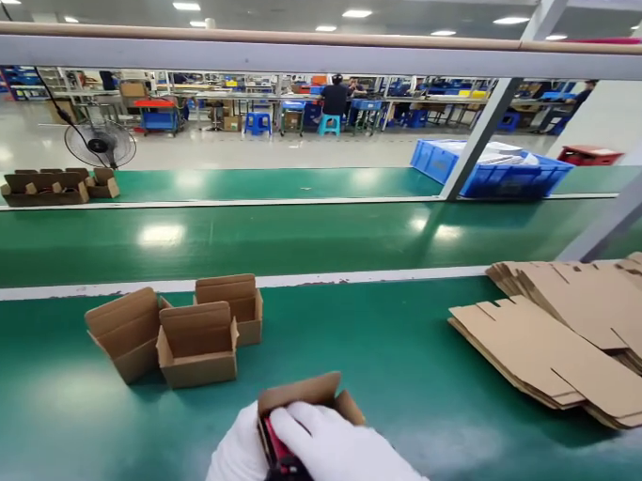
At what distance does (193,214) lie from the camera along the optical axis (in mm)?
976

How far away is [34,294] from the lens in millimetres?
518

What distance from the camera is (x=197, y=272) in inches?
46.48

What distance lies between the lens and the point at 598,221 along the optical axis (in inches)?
30.76

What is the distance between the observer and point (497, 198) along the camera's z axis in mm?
1296

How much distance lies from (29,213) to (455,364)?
117.8cm

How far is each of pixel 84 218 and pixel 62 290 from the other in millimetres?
460

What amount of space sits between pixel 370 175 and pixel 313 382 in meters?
5.231

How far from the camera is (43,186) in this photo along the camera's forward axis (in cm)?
77.5

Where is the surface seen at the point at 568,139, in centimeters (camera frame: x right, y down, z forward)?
(260.1, -146.5, 359.1)

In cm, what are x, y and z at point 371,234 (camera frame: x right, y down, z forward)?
(18.3, -3.6, 119.1)

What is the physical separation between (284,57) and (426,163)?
47.71 inches

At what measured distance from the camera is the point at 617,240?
0.859 meters

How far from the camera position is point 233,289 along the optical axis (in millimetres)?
459

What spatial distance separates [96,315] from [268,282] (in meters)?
0.330

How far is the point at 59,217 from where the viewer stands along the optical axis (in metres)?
0.815

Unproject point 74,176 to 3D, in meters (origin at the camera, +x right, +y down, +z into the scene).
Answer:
(-0.793, -0.265, 0.803)
